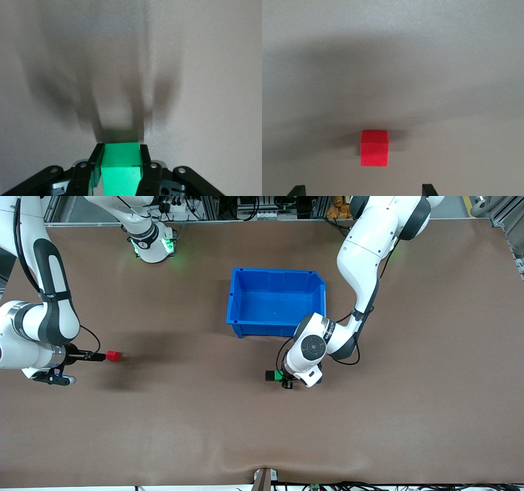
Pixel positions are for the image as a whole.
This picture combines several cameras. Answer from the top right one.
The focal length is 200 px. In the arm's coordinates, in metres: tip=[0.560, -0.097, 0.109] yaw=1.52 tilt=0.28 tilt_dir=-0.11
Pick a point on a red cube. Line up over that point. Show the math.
Red cube: at (374, 147)
Where the gripper would land: (369, 130)
Error right in the picture ≈ 0.006 m
Error up in the picture ≈ -0.012 m
Picture right, in the arm's axes = (cos(yaw), sin(yaw)) = (cos(1.52), sin(1.52)) = (0.051, 0.999)
Picture up, in the arm's axes = (-sin(yaw), cos(yaw)) = (-0.999, 0.051)
Move = error right × picture right + error up × picture up = 0.006 × (0.051, 0.999) + (-0.012) × (-0.999, 0.051) = (0.012, 0.005) m
New position = tip + move = (0.560, -0.097) + (0.012, 0.005) = (0.572, -0.092) m
Distance to move = √(0.012² + 0.005²) = 0.013 m
Lined up before moving (within 0.02 m)? 0.013 < 0.02, so yes
